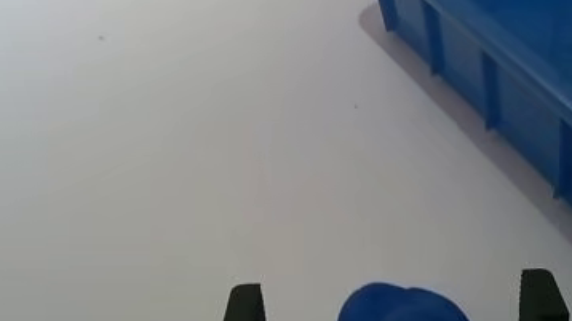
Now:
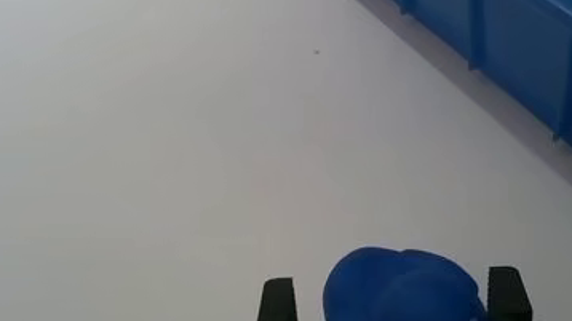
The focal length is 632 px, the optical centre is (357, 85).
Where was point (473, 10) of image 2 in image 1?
[488, 80]
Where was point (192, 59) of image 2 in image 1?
[248, 106]
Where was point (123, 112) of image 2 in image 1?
[187, 149]
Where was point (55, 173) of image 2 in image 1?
[127, 198]
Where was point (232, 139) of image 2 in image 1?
[277, 179]
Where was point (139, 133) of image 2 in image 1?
[199, 168]
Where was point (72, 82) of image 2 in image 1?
[146, 119]
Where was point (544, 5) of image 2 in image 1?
[536, 87]
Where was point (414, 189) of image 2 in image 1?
[429, 233]
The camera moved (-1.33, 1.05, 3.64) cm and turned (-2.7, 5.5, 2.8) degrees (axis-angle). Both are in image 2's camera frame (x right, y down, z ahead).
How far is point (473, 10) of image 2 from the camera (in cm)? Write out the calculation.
Same point in image 1: (488, 80)
Lens distortion: small
With the camera's turn undone = (488, 80) rotated by (2.7, -5.5, -2.8) degrees = (425, 46)
Disparity in x = 425 - 473 = -48 px
Pixels from centre = 425 - 357 = 68 px
Depth = (focal length * move right - pixels from centre * move ahead) / disparity = (632 * (-1.33) - 68 * 3.64) / (-48) = (-840.56 - 247.52) / (-48) = -1088.08 / (-48) = 22.7 cm
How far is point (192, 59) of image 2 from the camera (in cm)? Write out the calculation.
Same point in image 1: (248, 106)
Lens distortion: small
With the camera's turn undone = (248, 106) rotated by (2.7, -5.5, -2.8) degrees = (185, 83)
Disparity in y = 83 - 59 = 24 px
Pixels from centre = 83 - 85 = -2 px
Depth = (focal length * move down - pixels from centre * move ahead) / disparity = (632 * 1.05 - (-2) * 3.64) / 24 = (663.6 - (-7.28)) / 24 = 670.88 / 24 = 28.0 cm
